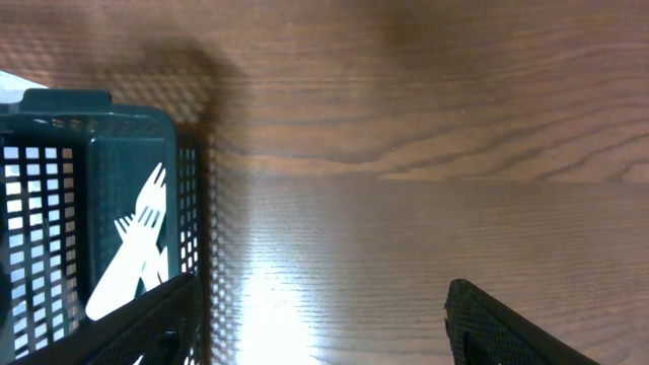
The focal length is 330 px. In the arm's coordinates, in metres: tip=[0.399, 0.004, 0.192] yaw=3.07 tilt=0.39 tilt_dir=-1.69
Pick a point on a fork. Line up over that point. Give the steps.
Fork: at (114, 293)
Spot straight below the gripper: (318, 212)
Offset right in the picture ≈ -0.180 m
Offset up in the picture ≈ -0.071 m
Picture right, in the arm's axes = (cos(yaw), sin(yaw)) = (cos(3.07), sin(3.07)) = (-0.997, 0.072)
Picture up, in the arm's axes = (-sin(yaw), cos(yaw)) = (-0.072, -0.997)
Move = offset right · picture right + offset up · picture up = -0.180 · (-0.997, 0.072) + (-0.071) · (-0.072, -0.997) = (0.185, 0.058) m
New position = tip + move = (0.399, 0.004) + (0.185, 0.058) = (0.584, 0.062) m
Distance to move = √(0.185² + 0.058²) = 0.194 m
Lined up already (within 0.02 m)? 0.194 ≥ 0.02, so no
